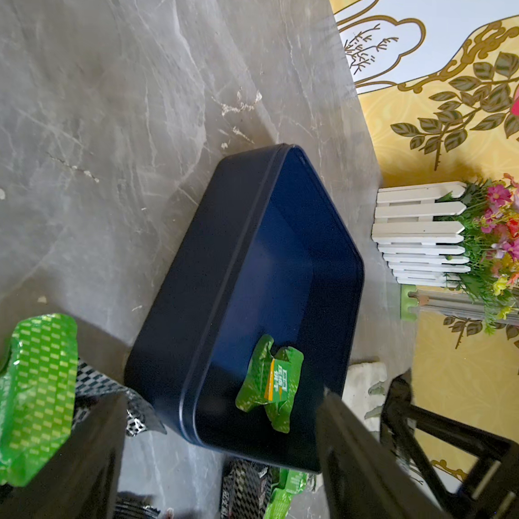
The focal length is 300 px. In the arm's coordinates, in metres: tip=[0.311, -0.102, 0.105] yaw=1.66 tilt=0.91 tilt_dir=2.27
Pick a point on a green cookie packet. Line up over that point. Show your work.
Green cookie packet: at (269, 387)
Where the gripper would land: (80, 339)
Error right in the picture ≈ 0.145 m
Error up in the picture ≈ -0.065 m
Picture right, in the arm's axes = (cos(yaw), sin(yaw)) = (cos(1.66), sin(1.66)) = (-0.089, 0.996)
Picture up, in the arm's axes = (-sin(yaw), cos(yaw)) = (-0.996, -0.089)
Move = error right × picture right + error up × picture up = 0.145 × (-0.089, 0.996) + (-0.065) × (-0.996, -0.089) = (0.052, 0.150) m
Target = tip + move = (0.311, -0.102) + (0.052, 0.150) = (0.363, 0.048) m
Distance to move = √(0.052² + 0.150²) = 0.159 m
Lined up before the move (within 0.02 m)? 0.159 ≥ 0.02, so no
